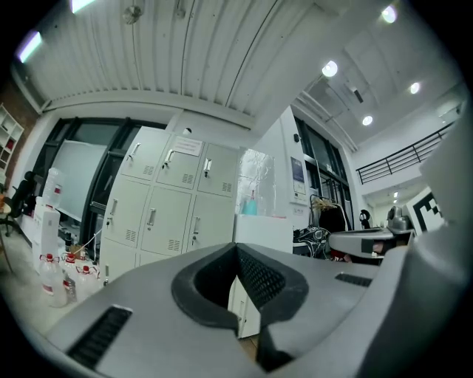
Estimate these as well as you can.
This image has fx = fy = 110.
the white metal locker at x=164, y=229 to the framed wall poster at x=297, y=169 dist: 83.0 in
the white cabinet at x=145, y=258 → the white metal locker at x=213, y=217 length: 20.3 in
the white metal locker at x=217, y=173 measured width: 9.4 in
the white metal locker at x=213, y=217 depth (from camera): 28.9 in
